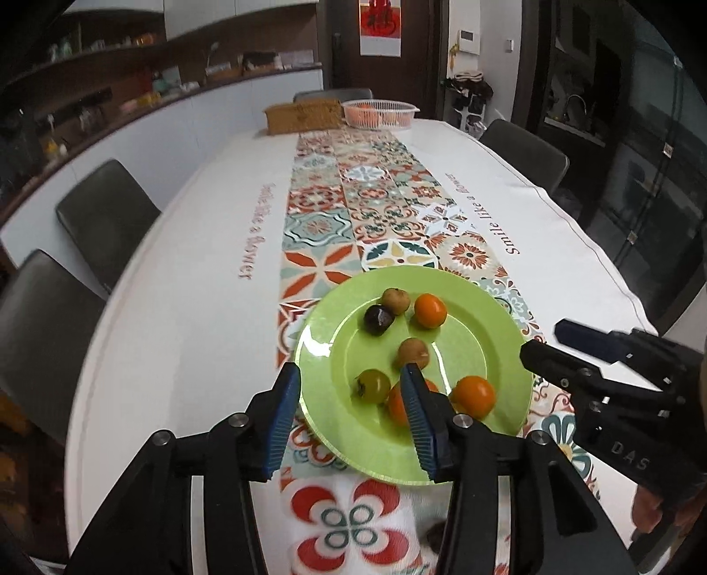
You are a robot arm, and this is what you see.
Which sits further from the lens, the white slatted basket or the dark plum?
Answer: the white slatted basket
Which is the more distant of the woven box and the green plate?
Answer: the woven box
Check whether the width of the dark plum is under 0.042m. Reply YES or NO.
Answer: YES
